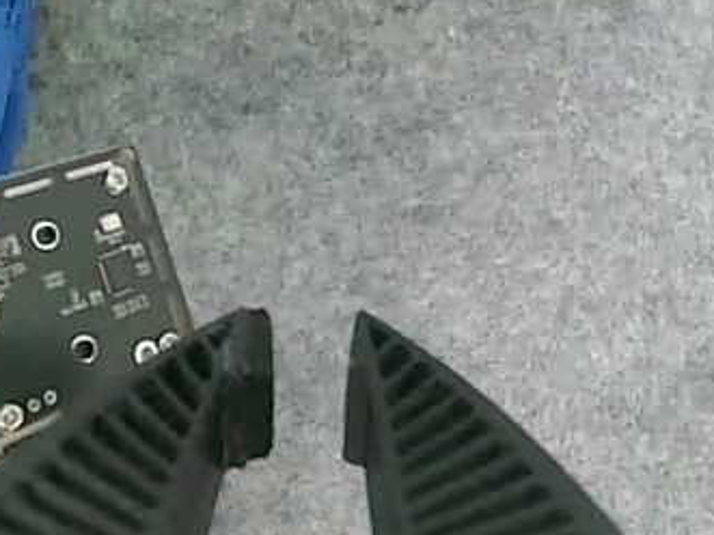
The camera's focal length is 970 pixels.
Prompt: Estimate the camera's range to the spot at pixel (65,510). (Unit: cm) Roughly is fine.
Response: 9

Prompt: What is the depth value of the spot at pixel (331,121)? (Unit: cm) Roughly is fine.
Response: 29

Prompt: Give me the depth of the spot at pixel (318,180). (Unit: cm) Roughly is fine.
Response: 29

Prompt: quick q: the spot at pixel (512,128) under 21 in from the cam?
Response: Yes

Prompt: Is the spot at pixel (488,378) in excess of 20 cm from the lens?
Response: Yes

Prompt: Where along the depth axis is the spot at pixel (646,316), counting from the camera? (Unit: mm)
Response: 319

